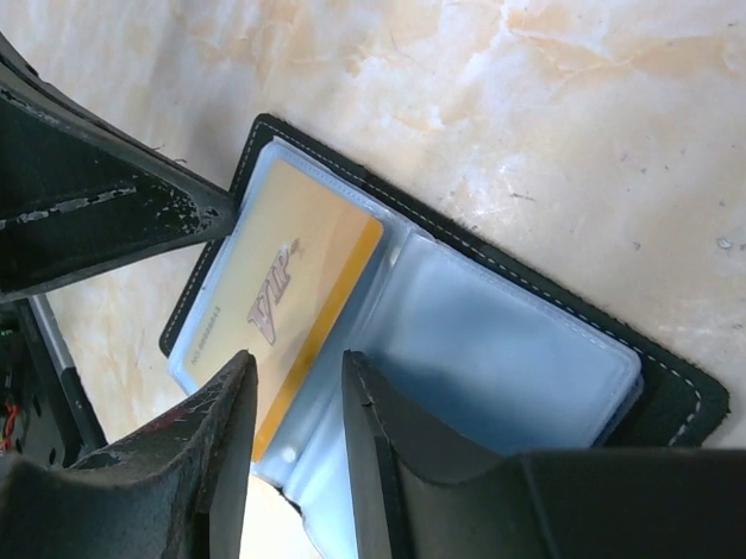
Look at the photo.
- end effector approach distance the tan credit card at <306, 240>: 3 centimetres
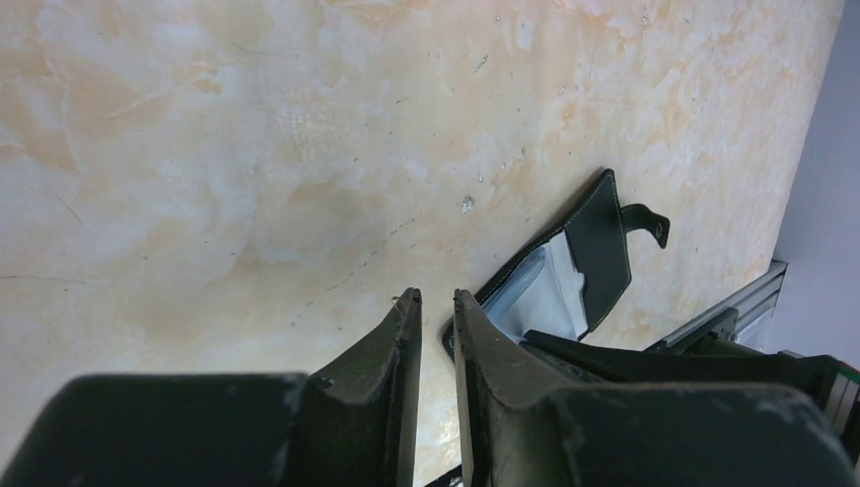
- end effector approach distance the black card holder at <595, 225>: 11 centimetres
